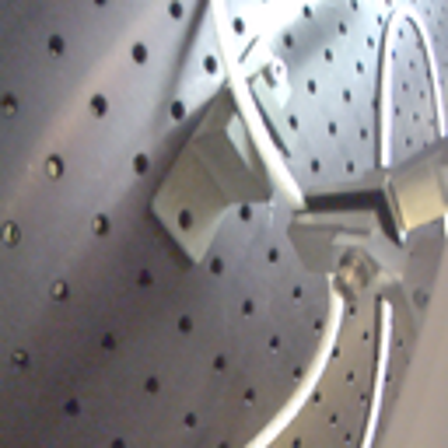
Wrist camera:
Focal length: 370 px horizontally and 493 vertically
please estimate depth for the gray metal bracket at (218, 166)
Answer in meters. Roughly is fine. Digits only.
0.15

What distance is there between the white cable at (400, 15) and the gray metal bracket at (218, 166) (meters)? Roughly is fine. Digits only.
0.21

